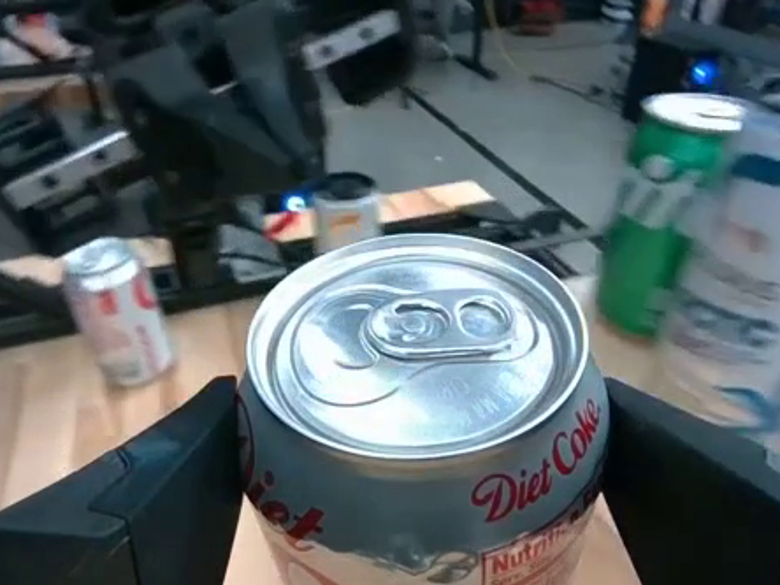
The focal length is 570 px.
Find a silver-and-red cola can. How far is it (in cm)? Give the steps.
Pixel: (109, 287)
Opposite edges: (78, 328), (155, 297)
Size in pixels = √((155 − 78)² + (328 − 297)²) = 83 px
Physical size ≈ 6.5 cm
Distance from the camera = focal length × physical size ÷ size in pixels = 570 × 6.5 ÷ 83 = 44.6 cm
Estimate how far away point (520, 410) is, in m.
0.077
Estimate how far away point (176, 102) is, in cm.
19.5
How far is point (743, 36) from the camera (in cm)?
300.4
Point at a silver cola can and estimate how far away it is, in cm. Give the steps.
Pixel: (426, 396)
Opposite edges: (243, 433), (606, 433)
Size in pixels = 606 − 243 = 363 px
Physical size ≈ 5.5 cm
Distance from the camera = focal length × physical size ÷ size in pixels = 570 × 5.5 ÷ 363 = 8.6 cm
